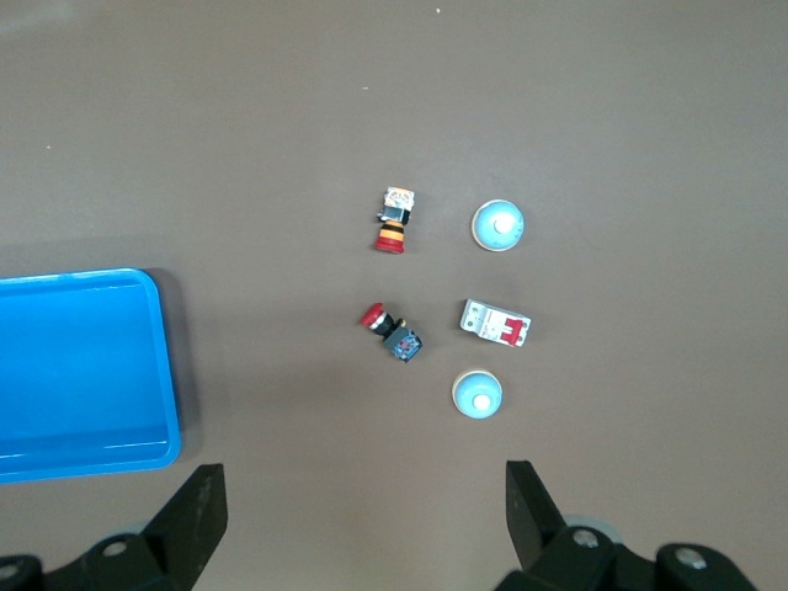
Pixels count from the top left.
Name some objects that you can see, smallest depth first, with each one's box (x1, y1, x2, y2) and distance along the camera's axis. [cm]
light blue round object: [472, 199, 526, 251], 57.0 cm
light blue round object: [452, 369, 502, 419], 59.9 cm
blue plastic tray: [0, 268, 181, 483], 63.2 cm

